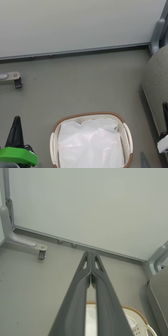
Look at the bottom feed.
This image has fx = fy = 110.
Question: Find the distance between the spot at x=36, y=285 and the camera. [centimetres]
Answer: The depth is 56.1 cm.

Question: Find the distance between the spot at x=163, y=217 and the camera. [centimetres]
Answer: The depth is 63.4 cm.

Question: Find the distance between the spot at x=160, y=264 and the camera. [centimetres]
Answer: The depth is 83.5 cm.

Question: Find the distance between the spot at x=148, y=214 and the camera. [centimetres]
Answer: The depth is 62.9 cm.

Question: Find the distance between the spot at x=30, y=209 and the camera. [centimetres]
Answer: The depth is 64.9 cm.

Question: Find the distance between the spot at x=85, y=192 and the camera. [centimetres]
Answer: The depth is 58.0 cm.

